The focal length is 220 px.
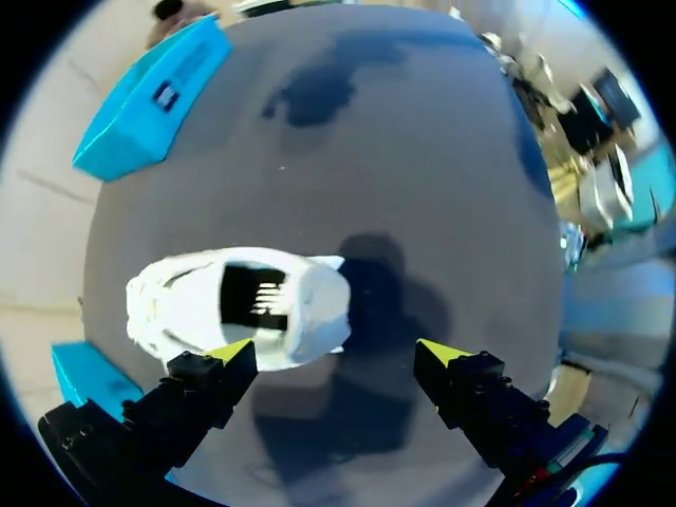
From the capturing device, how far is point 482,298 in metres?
0.205

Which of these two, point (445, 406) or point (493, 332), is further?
point (493, 332)

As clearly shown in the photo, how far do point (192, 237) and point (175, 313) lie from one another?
0.131m

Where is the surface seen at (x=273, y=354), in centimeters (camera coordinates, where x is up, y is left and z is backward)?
(-6.5, 4.3, -13.7)

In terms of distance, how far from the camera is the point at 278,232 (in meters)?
0.237

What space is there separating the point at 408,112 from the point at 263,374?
1.231 ft

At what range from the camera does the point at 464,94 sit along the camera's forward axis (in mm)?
245

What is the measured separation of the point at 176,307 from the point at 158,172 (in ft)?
0.945

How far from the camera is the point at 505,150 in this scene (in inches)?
8.87

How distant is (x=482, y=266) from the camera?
0.688 ft

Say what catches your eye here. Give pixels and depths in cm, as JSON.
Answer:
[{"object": "white shoe", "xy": [238, 312], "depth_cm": 18.3}]

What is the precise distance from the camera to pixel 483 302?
0.204m

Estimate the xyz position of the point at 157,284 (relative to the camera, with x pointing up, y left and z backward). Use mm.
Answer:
(-25, 175, -167)

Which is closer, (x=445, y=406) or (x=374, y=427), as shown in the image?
(x=445, y=406)

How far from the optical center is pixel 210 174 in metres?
0.261

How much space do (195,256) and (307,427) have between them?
21.6 cm

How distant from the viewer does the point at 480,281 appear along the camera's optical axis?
0.208m
